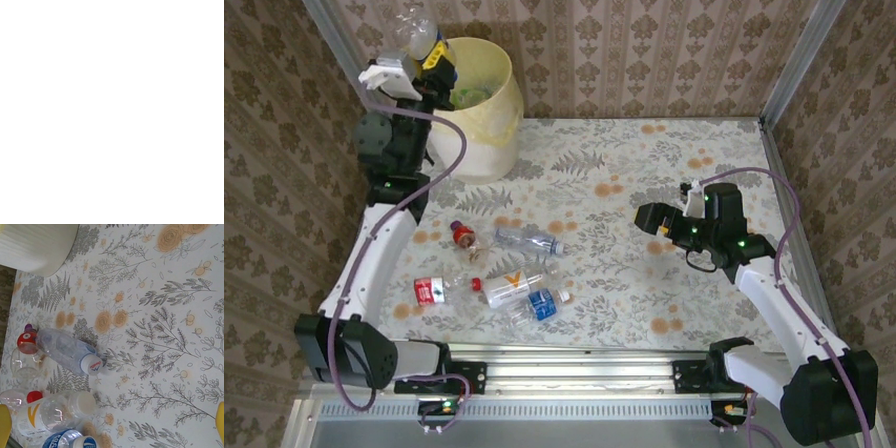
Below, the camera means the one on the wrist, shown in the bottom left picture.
The bin at (24, 235) lies ahead of the gripper tips, along the gripper axis, by 39.0 centimetres.
Compared with the fingertips, the bin at (24, 235) sits off to the side by 17.2 centimetres left.
